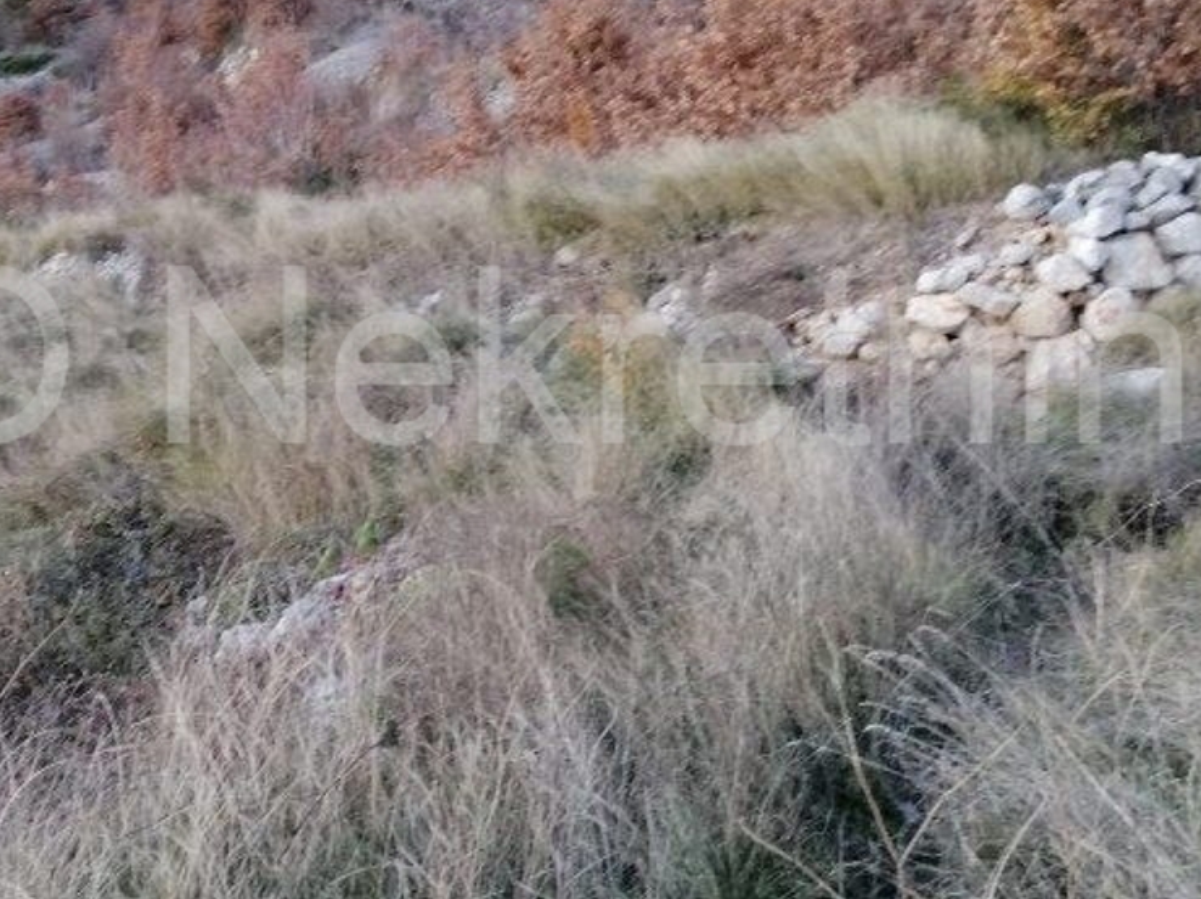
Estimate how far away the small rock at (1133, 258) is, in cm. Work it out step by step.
Edge pixels: (1100, 270), (1173, 271)
Real span: about 31.5 cm
Span in pixels = sqrt((1173 - 1100)^2 + (271 - 270)^2) = 73 px
Focal length: about 1270 px
Distance = focal length * real span / span in pixels = 1270 * 31.5 / 73 = 548.0 cm
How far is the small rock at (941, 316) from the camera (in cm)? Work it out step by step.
Edge pixels: (906, 304), (968, 318)
Real span: about 29.1 cm
Span in pixels = sqrt((968 - 906)^2 + (318 - 304)^2) = 64 px
Distance = focal length * real span / span in pixels = 1270 * 29.1 / 64 = 577.5 cm
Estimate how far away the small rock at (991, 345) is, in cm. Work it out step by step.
Edge pixels: (961, 330), (1023, 354)
Real span: about 28.6 cm
Span in pixels = sqrt((1023 - 961)^2 + (354 - 330)^2) = 66 px
Distance = focal length * real span / span in pixels = 1270 * 28.6 / 66 = 550.3 cm
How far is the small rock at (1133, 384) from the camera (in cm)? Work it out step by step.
Edge pixels: (1103, 385), (1162, 378)
Real span: about 21.9 cm
Span in pixels = sqrt((1162 - 1103)^2 + (385 - 378)^2) = 59 px
Distance = focal length * real span / span in pixels = 1270 * 21.9 / 59 = 471.4 cm
